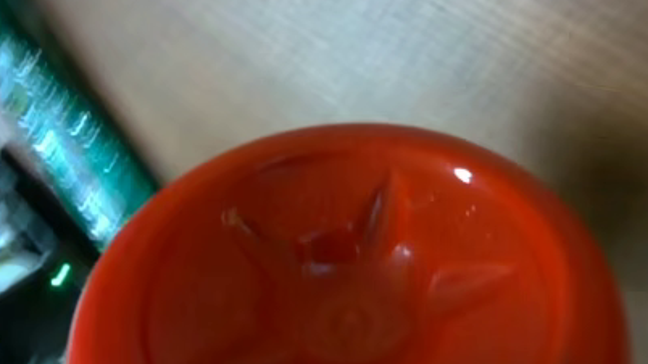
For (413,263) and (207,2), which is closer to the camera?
(413,263)

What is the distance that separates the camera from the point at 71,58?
0.237 m

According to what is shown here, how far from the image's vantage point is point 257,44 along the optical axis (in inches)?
5.33

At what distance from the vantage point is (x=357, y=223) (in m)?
0.079

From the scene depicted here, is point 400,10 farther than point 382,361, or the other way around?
point 400,10

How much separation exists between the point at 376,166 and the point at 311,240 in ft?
0.049

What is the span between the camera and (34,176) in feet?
1.470

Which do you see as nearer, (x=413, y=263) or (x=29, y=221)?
(x=413, y=263)

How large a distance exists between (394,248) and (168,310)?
0.032m

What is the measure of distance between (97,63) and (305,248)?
178 mm

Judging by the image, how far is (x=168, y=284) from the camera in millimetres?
71

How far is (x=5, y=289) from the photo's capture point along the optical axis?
1.297 ft

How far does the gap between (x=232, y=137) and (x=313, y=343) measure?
11.3cm

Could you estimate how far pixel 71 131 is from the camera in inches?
9.85

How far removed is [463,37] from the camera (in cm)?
9.1

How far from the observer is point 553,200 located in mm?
74

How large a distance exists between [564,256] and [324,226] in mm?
34

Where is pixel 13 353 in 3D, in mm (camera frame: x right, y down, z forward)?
(-211, 117, 373)

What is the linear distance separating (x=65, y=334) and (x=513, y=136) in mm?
384

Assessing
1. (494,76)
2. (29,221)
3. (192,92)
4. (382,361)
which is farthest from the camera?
(29,221)

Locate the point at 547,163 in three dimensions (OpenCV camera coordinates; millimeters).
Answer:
(41, -3, 93)

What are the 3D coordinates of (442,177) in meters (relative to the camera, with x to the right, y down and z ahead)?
(0.018, -0.001, 0.077)

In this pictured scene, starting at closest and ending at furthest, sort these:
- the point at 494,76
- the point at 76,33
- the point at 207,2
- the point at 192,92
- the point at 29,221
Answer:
the point at 494,76 → the point at 207,2 → the point at 192,92 → the point at 76,33 → the point at 29,221
